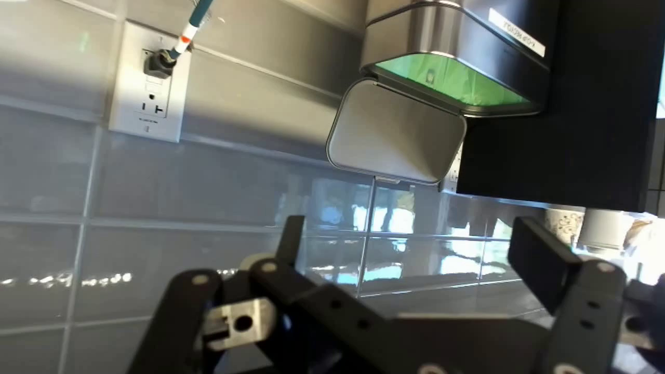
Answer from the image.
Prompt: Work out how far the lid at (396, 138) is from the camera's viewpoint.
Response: 506 mm.

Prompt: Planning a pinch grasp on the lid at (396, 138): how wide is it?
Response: 115 mm.

